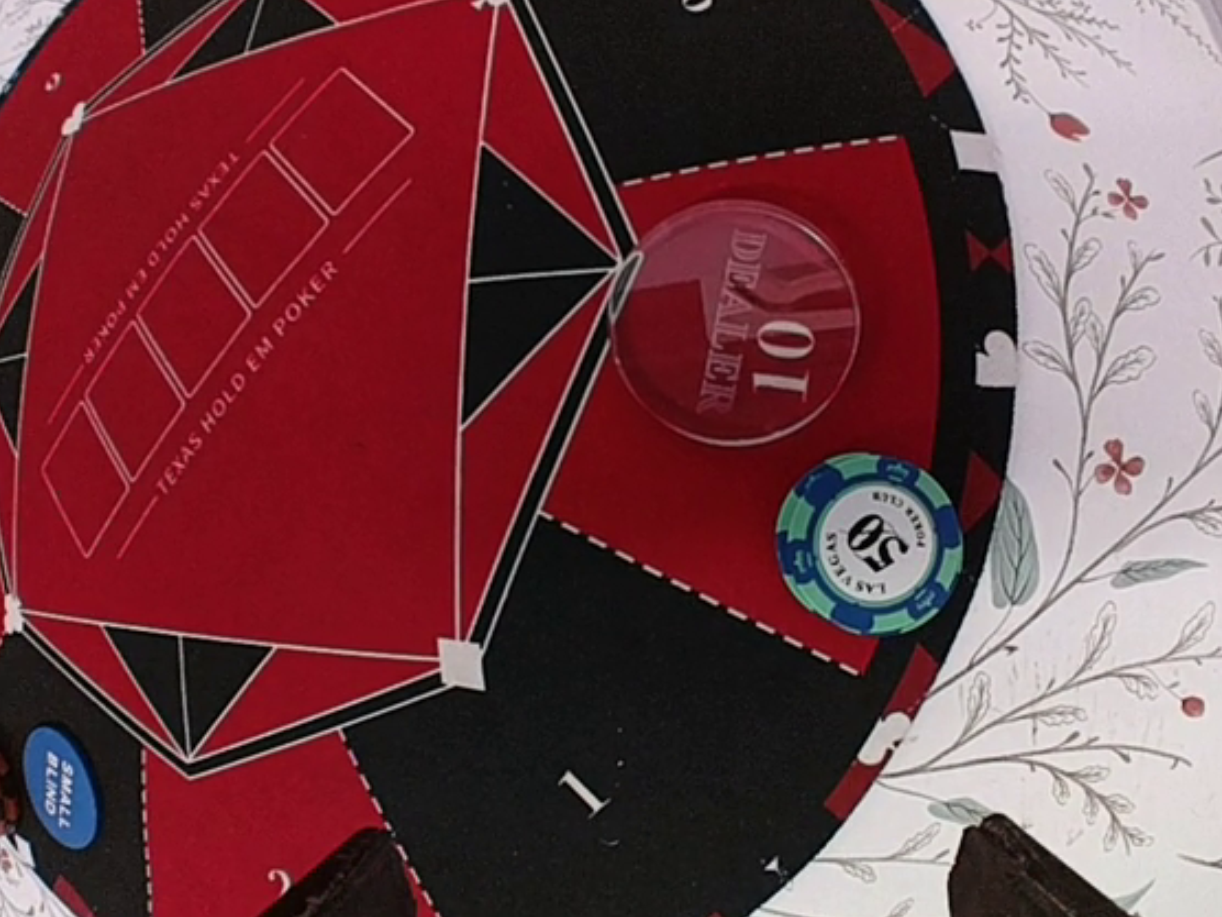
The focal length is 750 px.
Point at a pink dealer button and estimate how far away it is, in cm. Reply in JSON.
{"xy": [735, 326], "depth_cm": 17.3}
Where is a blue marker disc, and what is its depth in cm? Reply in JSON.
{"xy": [60, 777], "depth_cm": 20.1}
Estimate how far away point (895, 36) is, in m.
0.179
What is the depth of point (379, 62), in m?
0.201
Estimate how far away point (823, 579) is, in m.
0.164
